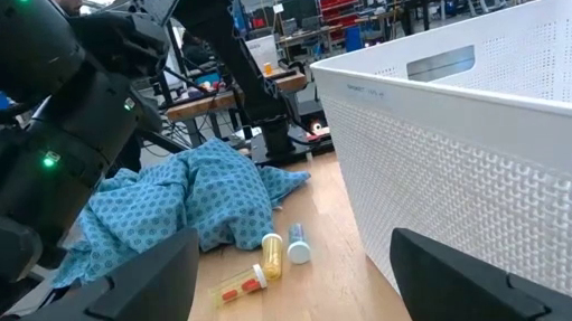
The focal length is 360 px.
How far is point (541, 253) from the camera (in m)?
0.134
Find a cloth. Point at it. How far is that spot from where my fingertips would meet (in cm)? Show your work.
Where the fingertips would meet: pixel (300, 244), depth ≈ 10.9 cm
Cloth: pixel (188, 201), depth ≈ 50.8 cm
Forward = object depth - fingertip depth = 50.8 - 10.9 = 39.9 cm
Right of the fingertips ≈ -11.8 cm
Down from the fingertips ≈ 0.8 cm
Straight-line distance = sqrt(forward^2 + right^2 + down^2) = sqrt(39.9^2 + (-11.8)^2 + 0.8^2) = 41.6 cm
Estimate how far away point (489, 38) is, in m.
0.383
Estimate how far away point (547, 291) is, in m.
0.067
